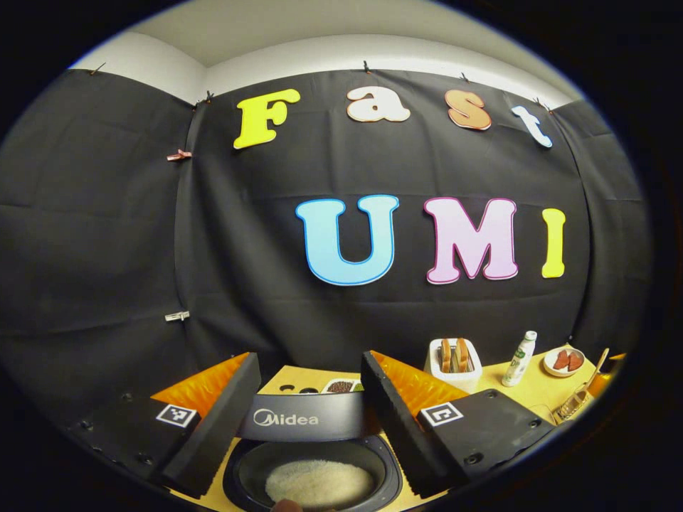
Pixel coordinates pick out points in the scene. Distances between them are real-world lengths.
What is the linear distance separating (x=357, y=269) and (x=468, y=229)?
0.413 m

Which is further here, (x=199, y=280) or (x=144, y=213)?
(x=199, y=280)

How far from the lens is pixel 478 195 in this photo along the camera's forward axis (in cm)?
66.9

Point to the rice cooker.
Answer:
(313,476)

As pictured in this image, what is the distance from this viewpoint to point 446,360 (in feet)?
1.445

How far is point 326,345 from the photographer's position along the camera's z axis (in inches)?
29.11

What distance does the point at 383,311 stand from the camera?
2.389 ft

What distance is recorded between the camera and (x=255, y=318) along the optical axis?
2.439ft

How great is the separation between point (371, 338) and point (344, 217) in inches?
18.67

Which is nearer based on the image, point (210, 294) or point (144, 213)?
point (144, 213)

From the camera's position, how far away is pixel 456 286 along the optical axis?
69.3 cm

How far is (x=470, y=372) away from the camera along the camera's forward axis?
39.4 centimetres

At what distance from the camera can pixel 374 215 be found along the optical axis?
2.405 feet

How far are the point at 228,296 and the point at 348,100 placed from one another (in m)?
1.001

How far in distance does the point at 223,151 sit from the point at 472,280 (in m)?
1.095

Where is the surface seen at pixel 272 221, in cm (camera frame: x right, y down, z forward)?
(-23.6, -13.8, 75.6)

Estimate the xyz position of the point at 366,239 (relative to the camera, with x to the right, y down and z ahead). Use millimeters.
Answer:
(83, -62, 738)
